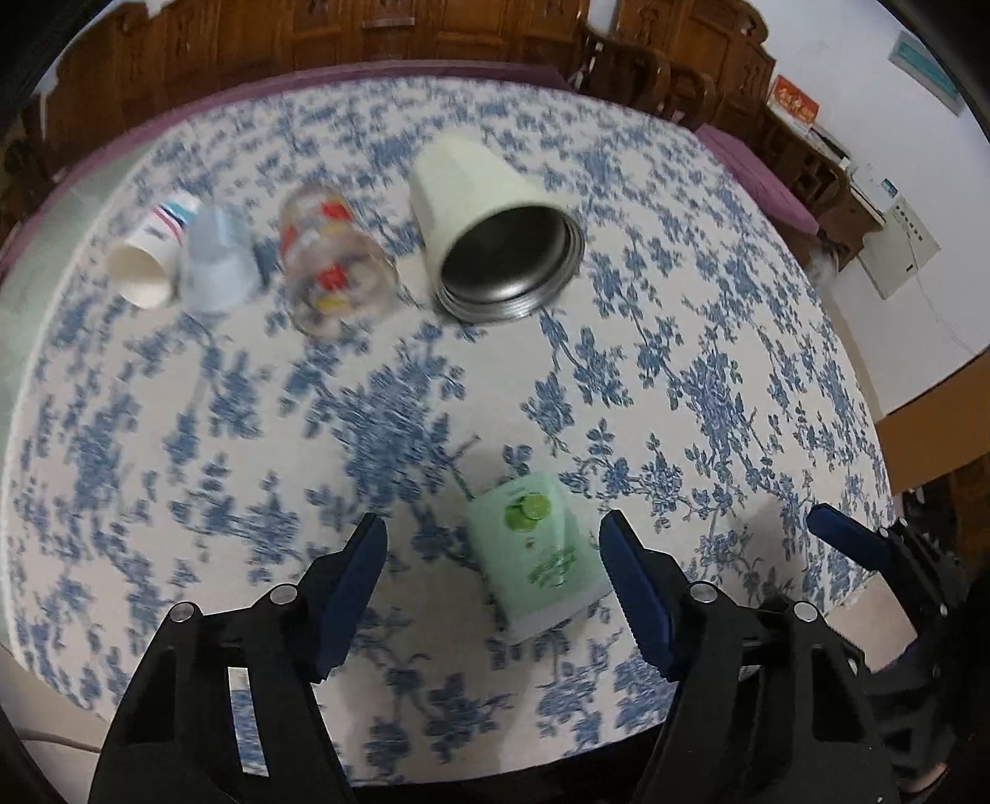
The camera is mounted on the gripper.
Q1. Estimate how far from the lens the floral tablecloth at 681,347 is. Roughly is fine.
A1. 27 cm.

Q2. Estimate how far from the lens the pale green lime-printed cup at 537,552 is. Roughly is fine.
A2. 14 cm.

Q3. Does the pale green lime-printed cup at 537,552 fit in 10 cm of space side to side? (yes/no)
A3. Yes.

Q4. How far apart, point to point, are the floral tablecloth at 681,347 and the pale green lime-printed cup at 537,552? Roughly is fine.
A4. 21 cm.

